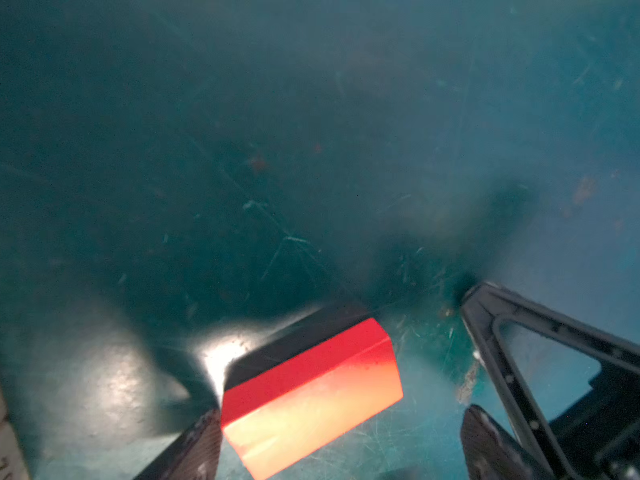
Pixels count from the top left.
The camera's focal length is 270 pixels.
How far should the hand move laterally to line up with the red block located at 312,386, in centimetres? Roughly is fine.
1 left
Should the arm shift up or down, in the image from its camera, to be aimed at the red block located at 312,386?
up
